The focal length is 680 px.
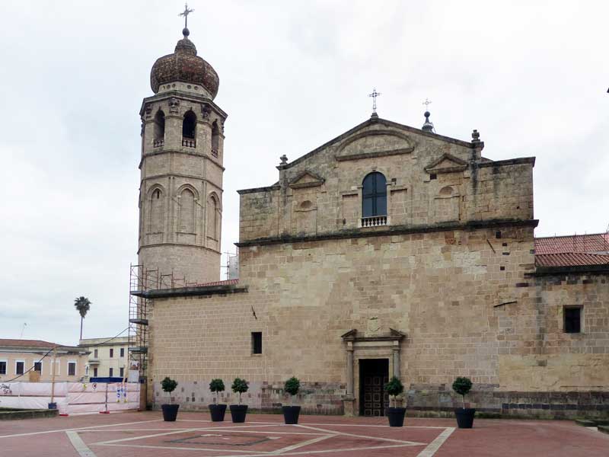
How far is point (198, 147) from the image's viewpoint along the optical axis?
4309 centimetres

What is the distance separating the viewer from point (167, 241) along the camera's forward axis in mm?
41125

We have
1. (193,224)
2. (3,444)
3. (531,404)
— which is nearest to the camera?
(3,444)

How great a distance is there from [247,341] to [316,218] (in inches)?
249

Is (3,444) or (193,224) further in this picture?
(193,224)

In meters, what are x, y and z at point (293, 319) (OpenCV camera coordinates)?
(-0.49, 4.03, 30.08)

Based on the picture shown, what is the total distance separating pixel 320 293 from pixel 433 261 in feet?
16.9

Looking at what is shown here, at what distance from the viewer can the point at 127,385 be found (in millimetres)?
32562

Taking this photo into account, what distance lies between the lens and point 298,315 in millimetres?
30047

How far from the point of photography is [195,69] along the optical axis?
145ft

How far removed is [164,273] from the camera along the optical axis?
134 ft

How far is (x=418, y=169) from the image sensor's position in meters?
29.3

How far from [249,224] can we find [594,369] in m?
15.9

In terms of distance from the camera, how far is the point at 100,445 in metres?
17.2

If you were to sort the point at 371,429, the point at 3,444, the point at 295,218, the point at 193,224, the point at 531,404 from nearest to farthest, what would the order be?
the point at 3,444, the point at 371,429, the point at 531,404, the point at 295,218, the point at 193,224

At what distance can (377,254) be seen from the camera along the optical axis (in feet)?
95.7

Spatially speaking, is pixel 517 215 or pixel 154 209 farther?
pixel 154 209

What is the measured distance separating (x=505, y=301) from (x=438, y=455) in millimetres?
12840

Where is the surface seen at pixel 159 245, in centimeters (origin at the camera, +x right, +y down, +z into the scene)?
(-883, 104, 4128)

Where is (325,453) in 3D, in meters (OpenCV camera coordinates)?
(0.48, 5.15, 15.52)

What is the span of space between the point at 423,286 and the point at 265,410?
29.0 feet

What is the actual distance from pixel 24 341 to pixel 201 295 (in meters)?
42.9
